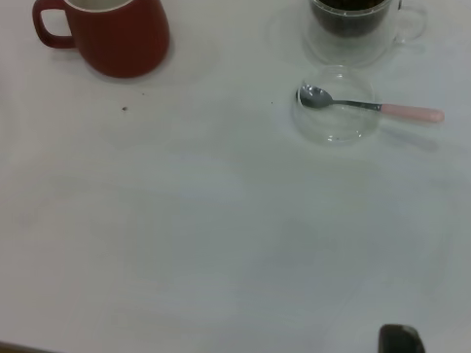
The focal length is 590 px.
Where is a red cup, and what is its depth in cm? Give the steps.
Position in the image: (111, 4)
Endpoints: (34, 21), (166, 21)
Size in the image = 166 - 34 = 132 px
Actual size ≈ 13.7 cm
Distance from the camera = focal length · actual size / size in the image = 590 · 13.7 / 132 = 61.2 cm
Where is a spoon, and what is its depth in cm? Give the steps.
Position in the image: (314, 97)
Endpoints: (298, 94), (439, 121)
Size in the image = √((439 - 298)² + (121 - 94)²) = 144 px
Actual size ≈ 14.4 cm
Distance from the camera = focal length · actual size / size in the image = 590 · 14.4 / 144 = 59.0 cm
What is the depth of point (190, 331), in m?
0.49
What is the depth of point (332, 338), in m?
0.48
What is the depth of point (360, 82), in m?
0.61
